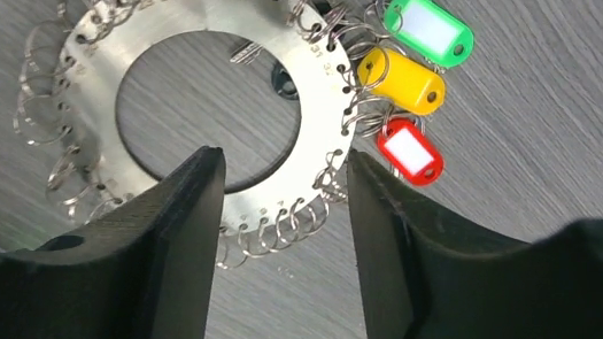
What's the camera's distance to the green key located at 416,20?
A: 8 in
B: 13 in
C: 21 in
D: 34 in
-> A
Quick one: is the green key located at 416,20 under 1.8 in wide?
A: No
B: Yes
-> B
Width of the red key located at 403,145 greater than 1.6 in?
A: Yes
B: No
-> B
